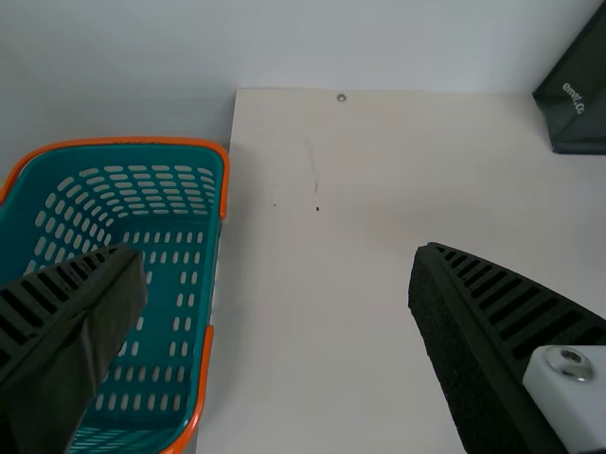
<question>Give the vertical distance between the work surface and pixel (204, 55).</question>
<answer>about 6.1 centimeters</answer>
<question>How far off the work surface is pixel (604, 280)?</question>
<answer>about 0.0 centimeters</answer>
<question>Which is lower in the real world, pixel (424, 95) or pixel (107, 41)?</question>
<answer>pixel (424, 95)</answer>
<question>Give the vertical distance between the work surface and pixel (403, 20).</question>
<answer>about 12.1 centimeters</answer>
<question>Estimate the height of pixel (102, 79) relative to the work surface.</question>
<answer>about 1.8 centimeters</answer>
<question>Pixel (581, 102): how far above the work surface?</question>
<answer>about 7.4 centimeters</answer>
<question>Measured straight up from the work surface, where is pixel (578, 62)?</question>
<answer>about 9.2 centimeters</answer>
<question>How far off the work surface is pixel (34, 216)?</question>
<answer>about 2.4 centimeters</answer>
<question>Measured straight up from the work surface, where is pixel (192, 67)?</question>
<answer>about 4.0 centimeters</answer>
